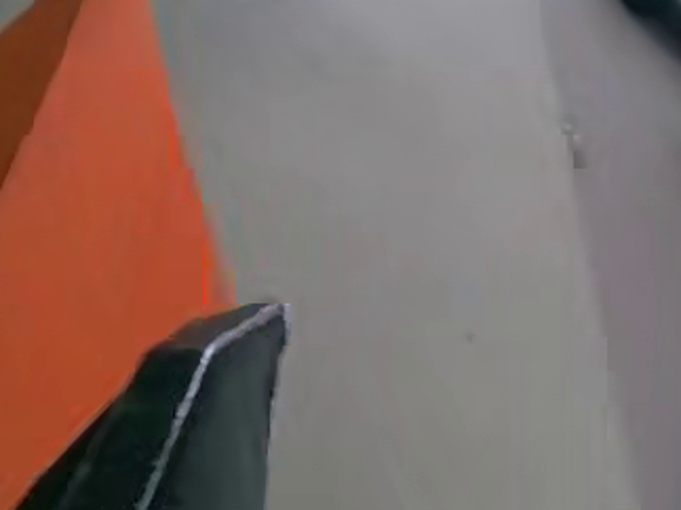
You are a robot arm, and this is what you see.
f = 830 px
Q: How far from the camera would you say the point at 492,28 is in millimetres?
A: 407
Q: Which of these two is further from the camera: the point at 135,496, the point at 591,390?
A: point at 591,390
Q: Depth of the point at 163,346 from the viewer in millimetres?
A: 82
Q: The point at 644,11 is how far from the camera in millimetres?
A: 589
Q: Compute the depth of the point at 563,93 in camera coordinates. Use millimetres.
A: 437
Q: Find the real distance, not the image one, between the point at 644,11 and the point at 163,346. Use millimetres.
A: 594
